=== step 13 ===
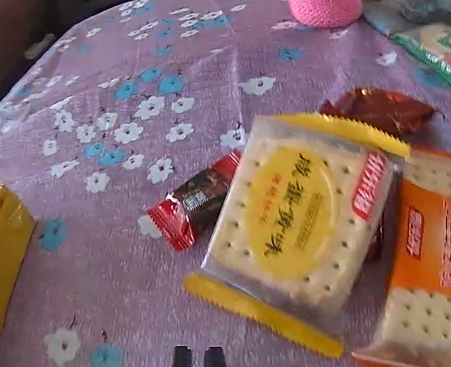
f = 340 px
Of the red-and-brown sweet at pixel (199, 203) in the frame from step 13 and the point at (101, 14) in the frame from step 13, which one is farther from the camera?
point at (101, 14) in the frame from step 13
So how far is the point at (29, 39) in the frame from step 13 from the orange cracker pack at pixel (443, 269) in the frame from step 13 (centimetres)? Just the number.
173.2
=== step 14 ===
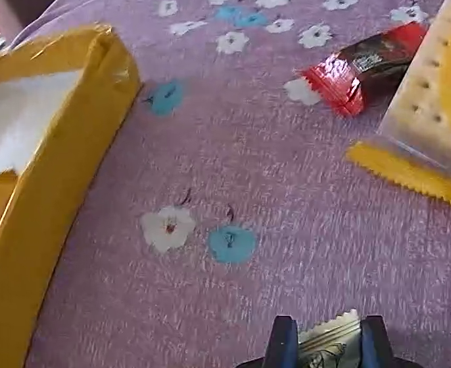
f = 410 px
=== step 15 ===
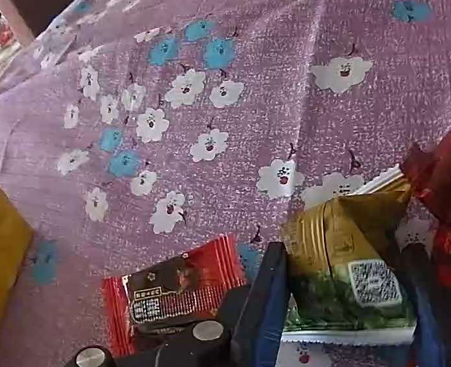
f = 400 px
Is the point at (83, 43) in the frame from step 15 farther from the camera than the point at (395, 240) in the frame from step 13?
yes
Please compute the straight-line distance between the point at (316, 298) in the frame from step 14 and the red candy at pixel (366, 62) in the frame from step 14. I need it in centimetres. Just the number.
10.2
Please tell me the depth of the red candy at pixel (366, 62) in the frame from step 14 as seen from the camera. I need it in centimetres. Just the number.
16.3
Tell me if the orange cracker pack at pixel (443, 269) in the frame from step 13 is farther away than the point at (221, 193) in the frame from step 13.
no
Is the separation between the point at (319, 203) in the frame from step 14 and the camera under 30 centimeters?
yes
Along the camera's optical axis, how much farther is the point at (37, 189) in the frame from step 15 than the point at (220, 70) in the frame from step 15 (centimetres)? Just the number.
3.9
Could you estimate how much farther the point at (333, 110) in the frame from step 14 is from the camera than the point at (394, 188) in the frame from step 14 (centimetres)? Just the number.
3.2
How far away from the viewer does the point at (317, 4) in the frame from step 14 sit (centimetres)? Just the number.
22.8
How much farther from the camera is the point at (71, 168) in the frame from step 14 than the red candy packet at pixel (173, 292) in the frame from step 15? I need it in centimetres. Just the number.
5.0
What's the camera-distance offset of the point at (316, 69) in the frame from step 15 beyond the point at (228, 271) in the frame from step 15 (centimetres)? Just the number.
3.6
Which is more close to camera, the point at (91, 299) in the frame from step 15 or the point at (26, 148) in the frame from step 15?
point at (91, 299) in the frame from step 15
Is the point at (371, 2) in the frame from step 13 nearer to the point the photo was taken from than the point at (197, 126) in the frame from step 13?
no
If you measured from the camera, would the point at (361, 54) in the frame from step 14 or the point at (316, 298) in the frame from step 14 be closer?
point at (316, 298) in the frame from step 14
